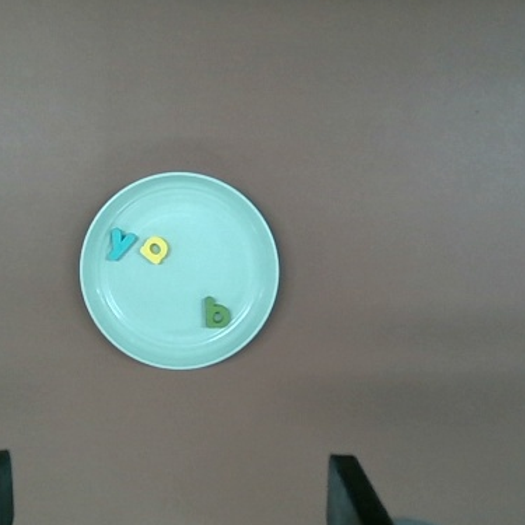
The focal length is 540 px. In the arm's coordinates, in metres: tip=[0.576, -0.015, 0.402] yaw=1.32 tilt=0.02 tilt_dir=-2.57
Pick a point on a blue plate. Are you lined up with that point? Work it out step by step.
Blue plate: at (181, 301)
Spot straight below the gripper: (203, 288)
Gap right in the picture ≈ -0.023 m
Gap up in the picture ≈ -0.013 m
Picture right, in the arm's axes = (cos(yaw), sin(yaw)) = (cos(1.32), sin(1.32)) = (0.248, 0.969)
Picture up, in the arm's axes = (-sin(yaw), cos(yaw)) = (-0.969, 0.248)
Move = gap right * picture right + gap up * picture up = -0.023 * (0.248, 0.969) + (-0.013) * (-0.969, 0.248) = (0.007, -0.026) m
New position = tip + move = (0.576, -0.015) + (0.007, -0.026) = (0.583, -0.041) m
Length of the move = sqrt(0.007^2 + (-0.026)^2) = 0.027 m
Lined up (within 0.02 m)? 0.027 >= 0.02, so no
